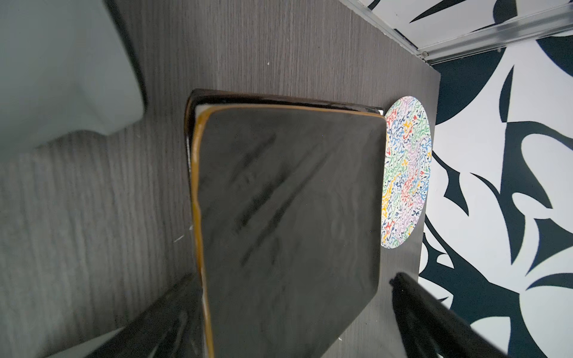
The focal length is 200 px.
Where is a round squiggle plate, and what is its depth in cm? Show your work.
Location: (409, 139)
Edges: (403, 242), (410, 96)
Size in pixels = √((410 - 403)² + (242 - 96)²) = 146 px
Actual size ≈ 25.5 cm
Depth = focal length · actual size / size in pixels = 200 · 25.5 / 146 = 34.9 cm
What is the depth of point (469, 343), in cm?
5.7
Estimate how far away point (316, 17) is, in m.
0.208
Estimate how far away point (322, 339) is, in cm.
18.7
